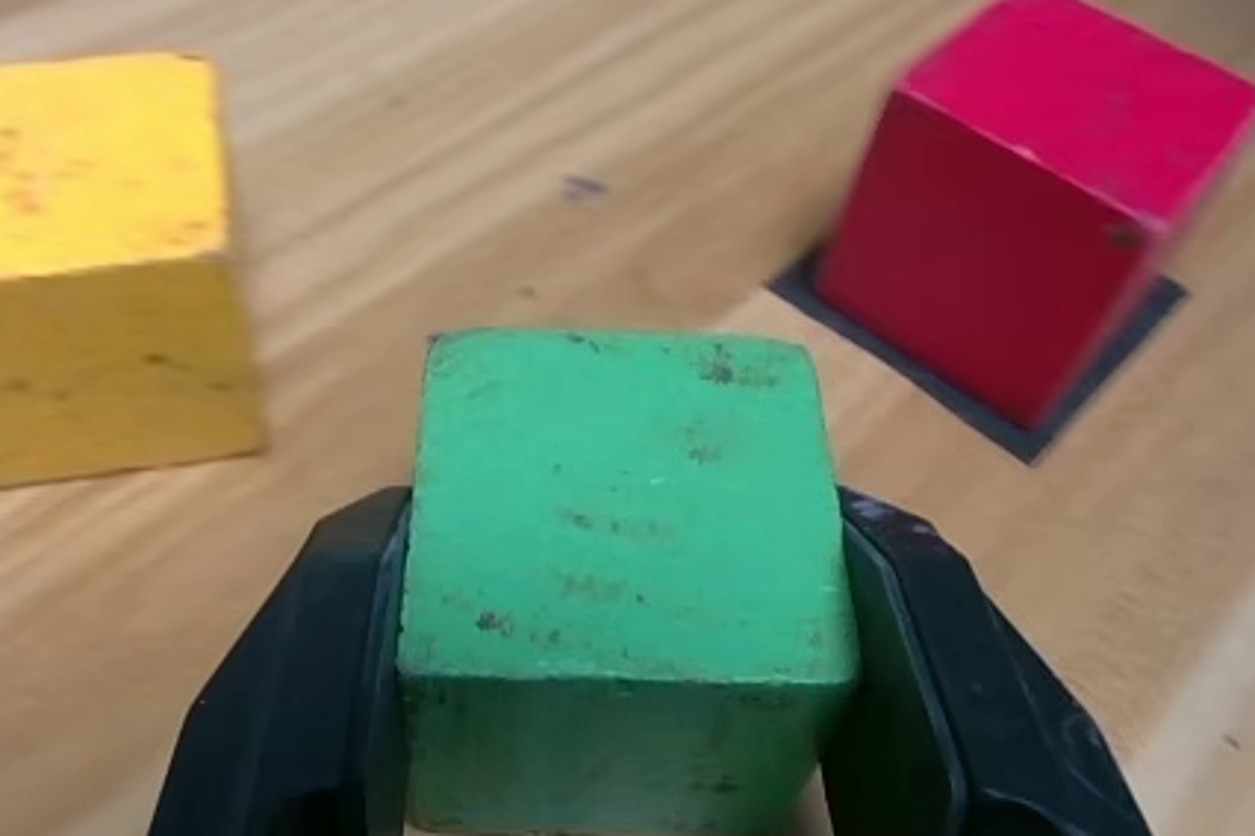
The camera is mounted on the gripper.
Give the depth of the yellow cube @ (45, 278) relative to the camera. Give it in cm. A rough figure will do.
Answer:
12 cm
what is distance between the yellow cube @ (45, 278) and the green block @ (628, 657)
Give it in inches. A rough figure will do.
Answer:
3 in
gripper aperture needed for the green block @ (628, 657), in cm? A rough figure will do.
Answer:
4 cm
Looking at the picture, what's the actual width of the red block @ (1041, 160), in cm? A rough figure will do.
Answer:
4 cm
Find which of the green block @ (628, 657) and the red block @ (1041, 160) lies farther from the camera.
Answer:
The red block
